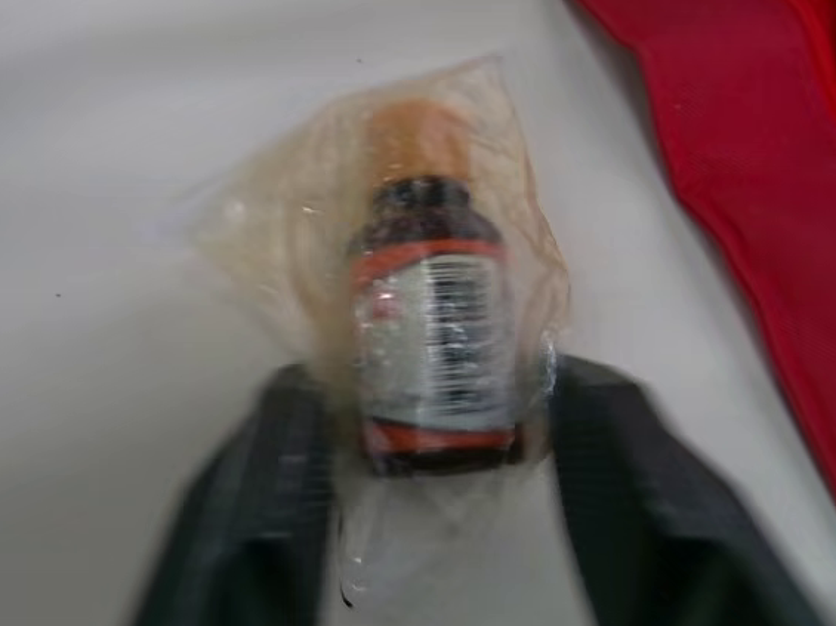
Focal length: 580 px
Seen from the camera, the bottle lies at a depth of nine centimetres.
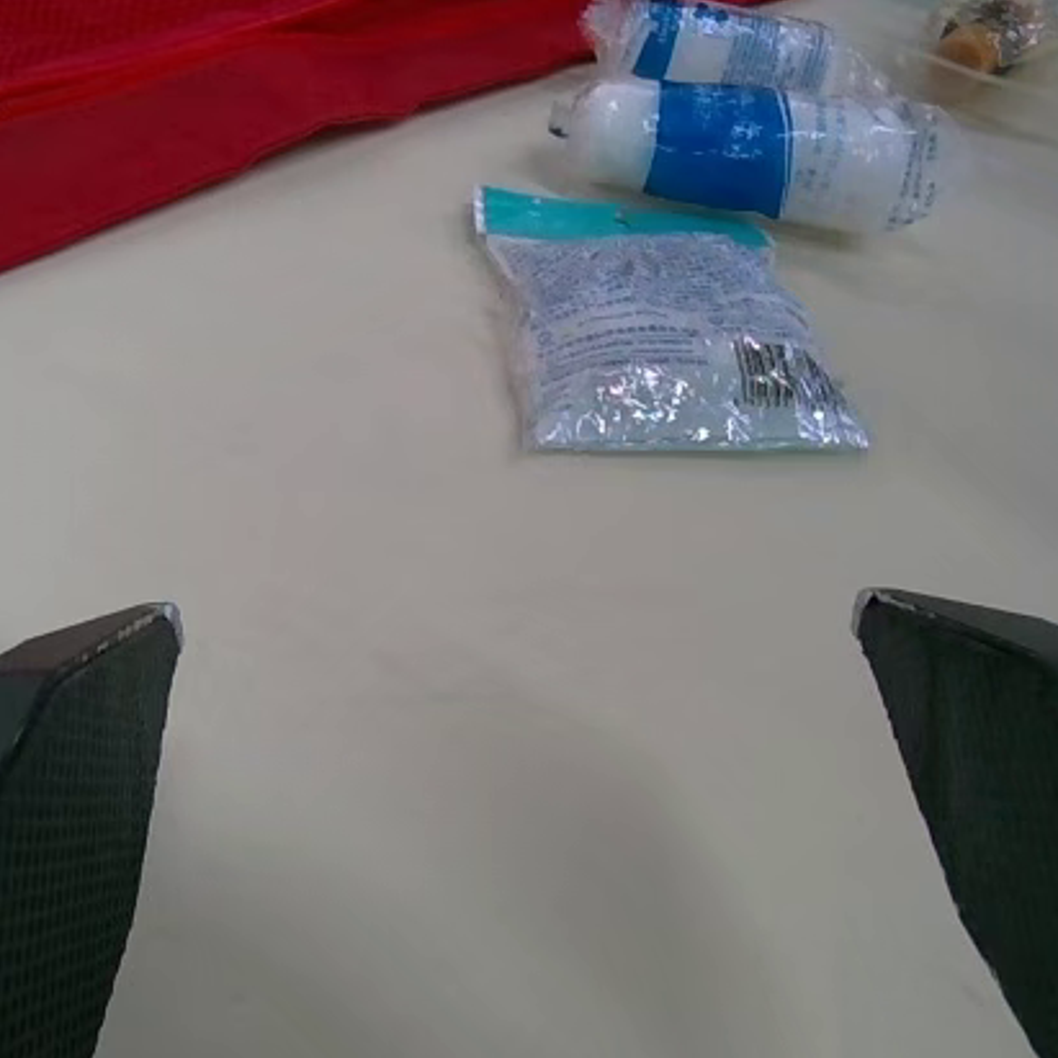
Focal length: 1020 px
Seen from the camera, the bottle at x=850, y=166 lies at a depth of twenty-four centimetres.
